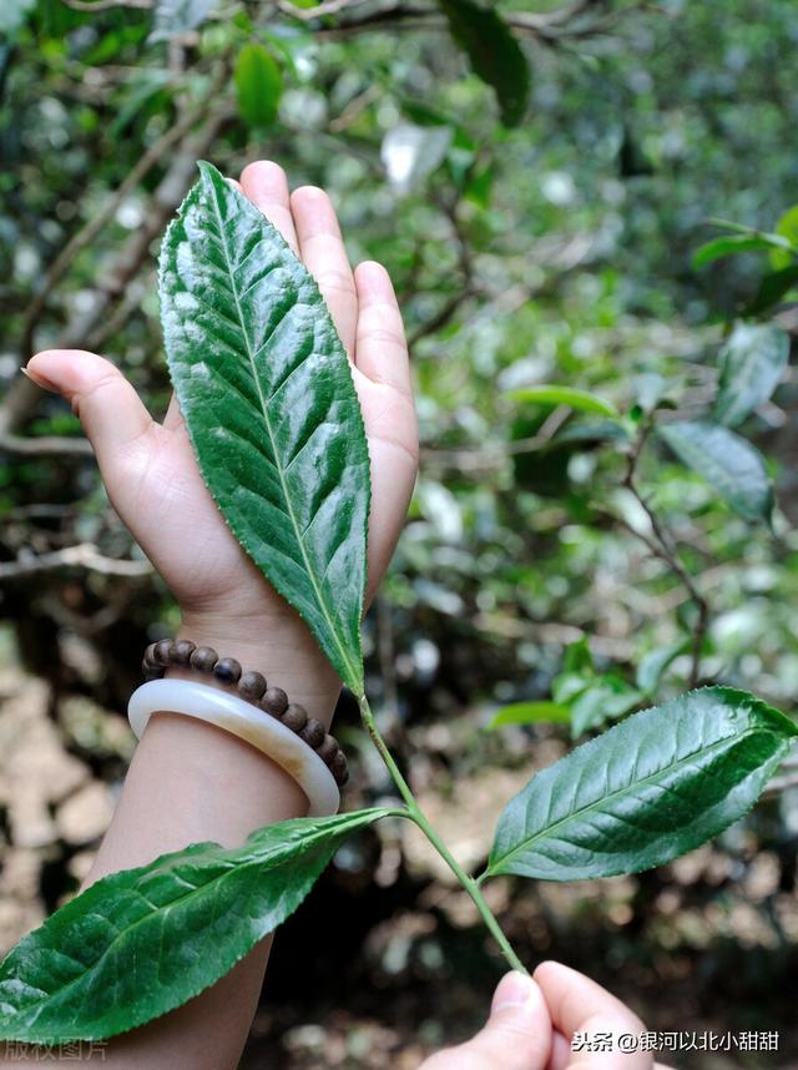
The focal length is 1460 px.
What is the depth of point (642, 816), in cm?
43.2
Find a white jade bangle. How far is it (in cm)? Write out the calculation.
Pixel: (242, 728)
Edge pixels: (142, 684), (339, 793)
Span in the image = sqrt((339 - 142)^2 + (793 - 684)^2) = 225 px
Real span ≈ 7.3 cm
Distance = focal length * real span / span in the image = 1460 * 7.3 / 225 = 47.4 cm
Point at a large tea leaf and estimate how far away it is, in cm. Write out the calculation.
Pixel: (268, 407)
Edge pixels: (201, 167), (358, 691)
Span in the image = sqrt((358 - 201)^2 + (691 - 167)^2) = 547 px
Real span ≈ 17.6 cm
Distance = focal length * real span / span in the image = 1460 * 17.6 / 547 = 47.0 cm
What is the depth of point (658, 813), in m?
0.430
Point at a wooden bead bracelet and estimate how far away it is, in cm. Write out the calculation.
Pixel: (251, 694)
Edge pixels: (158, 641), (346, 756)
Span in the image = sqrt((346 - 158)^2 + (756 - 641)^2) = 220 px
Real span ≈ 7.2 cm
Distance = focal length * real span / span in the image = 1460 * 7.2 / 220 = 47.8 cm
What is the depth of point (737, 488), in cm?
65.5
